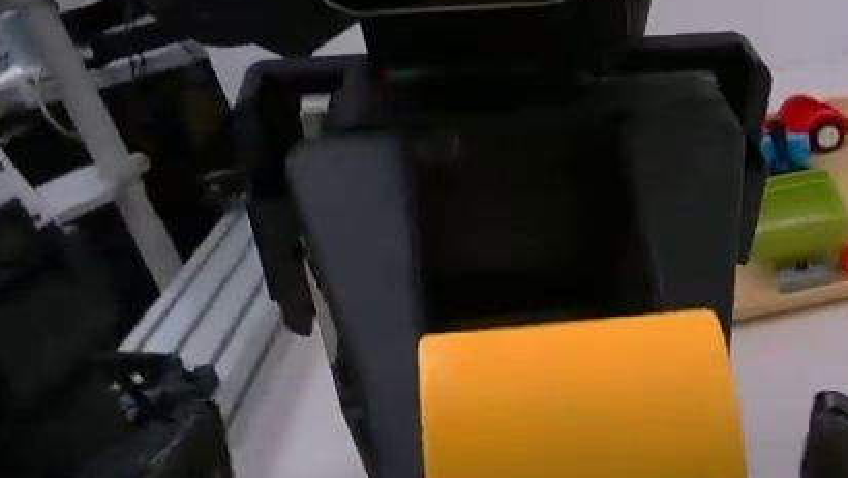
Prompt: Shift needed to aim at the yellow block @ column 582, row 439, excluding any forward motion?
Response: To line the gripper up with the yellow block @ column 582, row 439, it should move 0.006 m to the right and 0.013 m up.

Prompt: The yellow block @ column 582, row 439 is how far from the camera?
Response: The distance from the camera to the yellow block @ column 582, row 439 is 0.078 m.

